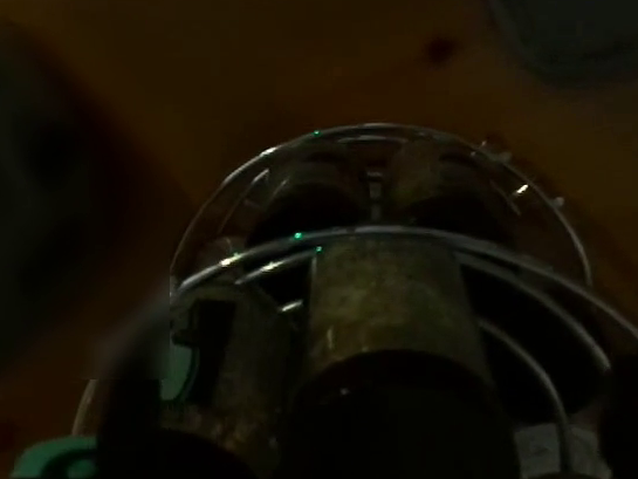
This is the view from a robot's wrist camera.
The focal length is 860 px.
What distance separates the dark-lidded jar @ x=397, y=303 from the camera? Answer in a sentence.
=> The dark-lidded jar @ x=397, y=303 sits 0.192 metres from the camera.
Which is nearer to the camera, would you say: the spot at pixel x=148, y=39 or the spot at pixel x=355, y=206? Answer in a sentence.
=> Looking at the spot at pixel x=148, y=39 and the spot at pixel x=355, y=206, the camera sits closer to the spot at pixel x=355, y=206.
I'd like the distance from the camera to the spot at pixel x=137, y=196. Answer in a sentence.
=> The scene depth at the spot at pixel x=137, y=196 is 0.396 metres.
